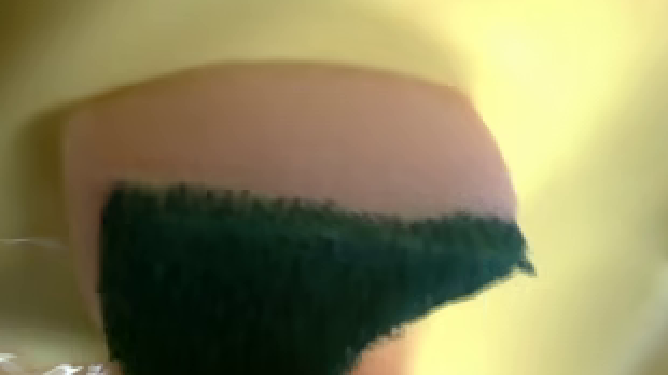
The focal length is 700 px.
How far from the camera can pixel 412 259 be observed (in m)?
0.080

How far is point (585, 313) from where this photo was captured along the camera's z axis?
0.135 m

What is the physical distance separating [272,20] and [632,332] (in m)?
0.101

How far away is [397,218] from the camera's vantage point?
82 mm

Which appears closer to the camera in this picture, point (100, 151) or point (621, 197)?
point (100, 151)

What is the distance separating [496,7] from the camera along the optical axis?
3.50 inches

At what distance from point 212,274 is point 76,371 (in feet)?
0.113

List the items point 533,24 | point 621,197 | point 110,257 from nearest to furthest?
point 110,257, point 533,24, point 621,197

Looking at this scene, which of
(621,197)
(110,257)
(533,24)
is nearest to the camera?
(110,257)

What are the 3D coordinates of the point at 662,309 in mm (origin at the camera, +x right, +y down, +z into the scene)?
(60, 22, 144)

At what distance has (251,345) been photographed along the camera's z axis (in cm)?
7.5

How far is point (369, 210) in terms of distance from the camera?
8.1cm

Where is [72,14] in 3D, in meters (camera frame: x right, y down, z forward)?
(-0.027, -0.018, 0.068)

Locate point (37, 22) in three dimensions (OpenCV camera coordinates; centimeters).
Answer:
(-3.0, -1.7, 6.7)

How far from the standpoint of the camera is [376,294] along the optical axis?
7.8cm

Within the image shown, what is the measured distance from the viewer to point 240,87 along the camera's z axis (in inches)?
3.15

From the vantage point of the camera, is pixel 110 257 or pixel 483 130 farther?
pixel 483 130

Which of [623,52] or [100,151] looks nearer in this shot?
[100,151]

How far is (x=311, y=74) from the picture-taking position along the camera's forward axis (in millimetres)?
84

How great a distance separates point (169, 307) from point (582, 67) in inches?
2.55

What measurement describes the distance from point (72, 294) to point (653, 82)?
0.286ft

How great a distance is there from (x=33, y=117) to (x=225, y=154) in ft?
0.071
